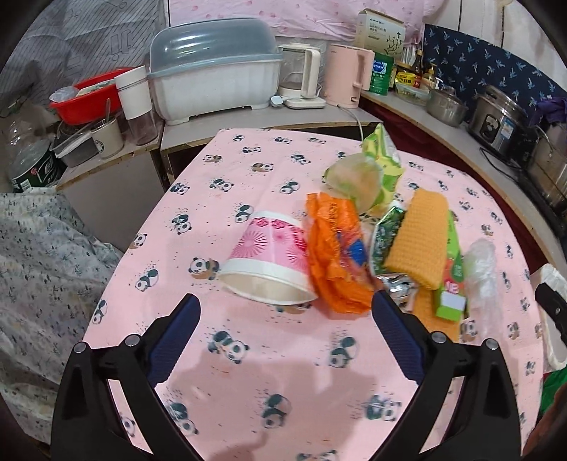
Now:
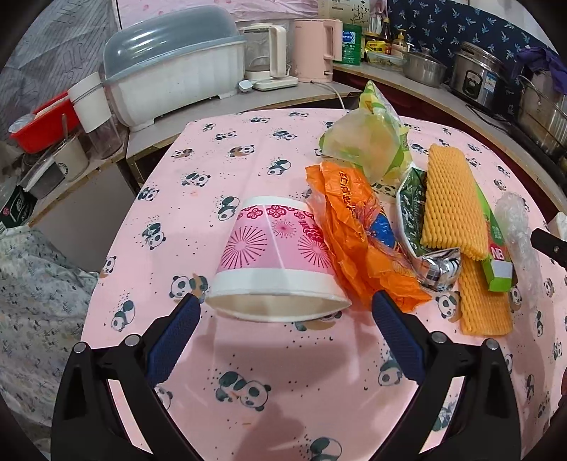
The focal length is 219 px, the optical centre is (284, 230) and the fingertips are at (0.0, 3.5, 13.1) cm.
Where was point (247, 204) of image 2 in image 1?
[258, 215]
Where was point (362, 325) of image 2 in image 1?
[323, 316]
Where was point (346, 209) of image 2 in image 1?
[330, 231]
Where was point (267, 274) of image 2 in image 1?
[263, 266]
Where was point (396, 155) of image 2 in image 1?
[378, 195]
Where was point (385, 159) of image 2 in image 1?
[370, 197]
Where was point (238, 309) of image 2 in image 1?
[238, 287]
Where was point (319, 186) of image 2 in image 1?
[313, 211]
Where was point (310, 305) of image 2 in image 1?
[288, 294]
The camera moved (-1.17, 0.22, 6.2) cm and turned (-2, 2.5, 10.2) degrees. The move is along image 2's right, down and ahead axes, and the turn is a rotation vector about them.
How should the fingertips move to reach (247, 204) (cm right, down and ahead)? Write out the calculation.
In image 1: (258, 215)
Lens distortion: small
Without the rotation = (258, 215) rotated by (2, -2.5, -10.2) degrees = (245, 213)
Disparity in y = 213 - 204 = 9 px, too small to triangulate
Depth ~ 16.5 cm
Right of the camera = (x - centre x) * depth / focal length = (247 - 284) * 16.5 / 219 = -2.8 cm
Down from the camera = (y - centre y) * depth / focal length = (204 - 230) * 16.5 / 219 = -2.0 cm
From the fingertips = (right, down, depth) - fingertips = (-2.8, -2.0, 16.5) - (0.0, 3.5, 13.1) = (-2.8, -5.5, 3.4) cm
Between the fingers? no
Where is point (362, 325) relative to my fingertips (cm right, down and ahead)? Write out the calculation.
In image 1: (323, 316)
Lens distortion: too large to triangulate
Depth ~ 13.6 cm
Right of the camera ~ 5.5 cm
Down from the camera ~ 6.6 cm
From the fingertips = (right, down, depth) - fingertips = (5.5, 6.6, 13.6) - (0.0, 3.5, 13.1) = (5.5, 3.1, 0.5) cm
Between the fingers? no
